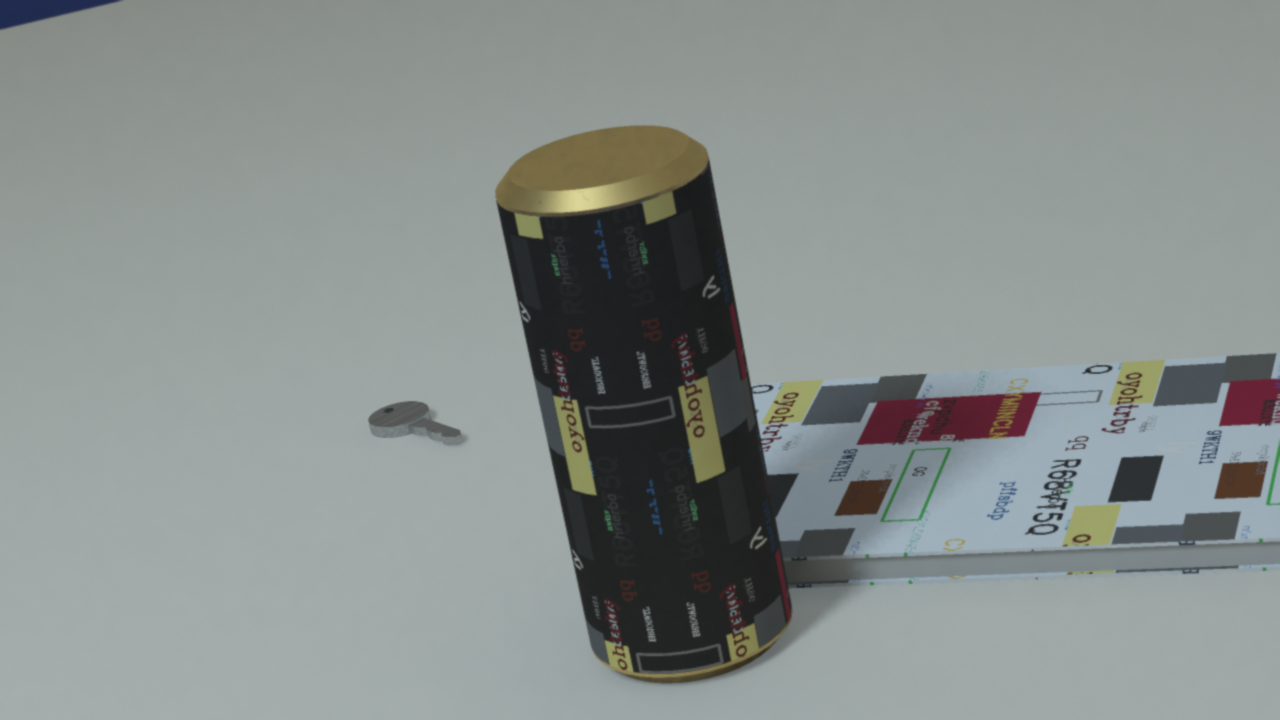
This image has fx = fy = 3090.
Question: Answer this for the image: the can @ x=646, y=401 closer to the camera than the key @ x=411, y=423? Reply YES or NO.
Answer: YES

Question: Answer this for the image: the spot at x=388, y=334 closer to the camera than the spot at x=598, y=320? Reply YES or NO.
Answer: NO

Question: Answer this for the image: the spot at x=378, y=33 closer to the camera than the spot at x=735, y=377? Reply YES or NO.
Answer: NO

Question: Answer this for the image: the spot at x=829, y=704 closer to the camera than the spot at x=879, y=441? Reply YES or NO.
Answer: YES

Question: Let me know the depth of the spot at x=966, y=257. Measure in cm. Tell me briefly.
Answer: 102.1 cm.

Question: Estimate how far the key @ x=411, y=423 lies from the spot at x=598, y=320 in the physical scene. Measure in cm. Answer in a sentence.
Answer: They're about 23.6 cm apart.

